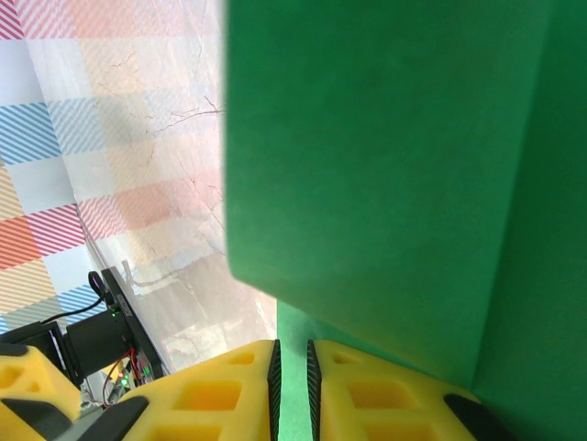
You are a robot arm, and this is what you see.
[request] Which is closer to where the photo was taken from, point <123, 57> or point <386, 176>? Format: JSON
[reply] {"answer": "point <386, 176>"}
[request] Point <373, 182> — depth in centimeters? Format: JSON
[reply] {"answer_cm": 6.4}
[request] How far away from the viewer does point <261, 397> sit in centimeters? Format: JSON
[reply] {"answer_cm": 6.3}
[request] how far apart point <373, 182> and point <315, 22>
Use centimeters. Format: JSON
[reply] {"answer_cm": 3.1}
